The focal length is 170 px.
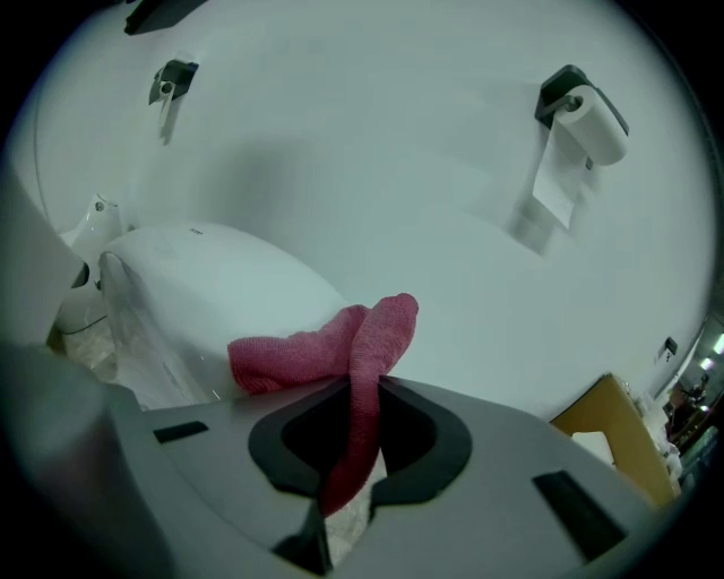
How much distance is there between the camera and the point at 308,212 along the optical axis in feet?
1.000

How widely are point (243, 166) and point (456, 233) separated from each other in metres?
0.465

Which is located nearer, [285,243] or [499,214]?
[499,214]

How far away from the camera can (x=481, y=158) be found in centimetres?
20.4

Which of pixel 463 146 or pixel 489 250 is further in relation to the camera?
pixel 489 250

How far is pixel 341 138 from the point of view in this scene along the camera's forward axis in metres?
0.238

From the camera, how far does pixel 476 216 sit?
244mm

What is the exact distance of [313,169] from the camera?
26.9 cm

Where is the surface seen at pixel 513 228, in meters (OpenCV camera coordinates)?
(0.264, -0.108, 0.234)

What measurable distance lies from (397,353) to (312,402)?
6.0 centimetres

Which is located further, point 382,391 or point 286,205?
point 286,205

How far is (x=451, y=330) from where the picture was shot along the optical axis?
1.113ft

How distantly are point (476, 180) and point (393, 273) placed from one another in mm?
219

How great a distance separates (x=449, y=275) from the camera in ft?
0.968

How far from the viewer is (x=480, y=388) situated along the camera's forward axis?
391 mm

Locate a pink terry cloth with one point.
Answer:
[299, 353]

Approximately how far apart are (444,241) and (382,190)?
5.35 inches

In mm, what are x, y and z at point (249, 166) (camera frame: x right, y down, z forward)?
(-250, -272, 286)
